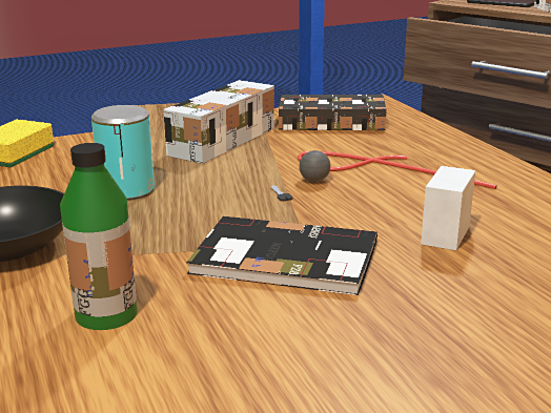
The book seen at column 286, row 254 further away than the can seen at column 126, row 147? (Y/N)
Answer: N.
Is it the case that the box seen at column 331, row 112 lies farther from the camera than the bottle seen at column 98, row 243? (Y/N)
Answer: Y.
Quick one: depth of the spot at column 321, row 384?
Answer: Depth: 65.9 centimeters.
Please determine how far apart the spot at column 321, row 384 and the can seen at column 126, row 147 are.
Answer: 46.6 centimeters
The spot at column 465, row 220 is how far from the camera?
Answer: It's roughly 91.0 centimeters from the lens.
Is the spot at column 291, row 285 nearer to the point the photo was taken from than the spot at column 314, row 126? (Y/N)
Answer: Y.
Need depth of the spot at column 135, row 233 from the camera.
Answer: Roughly 93.4 centimeters from the viewpoint.
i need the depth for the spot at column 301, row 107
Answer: About 128.9 centimeters from the camera.
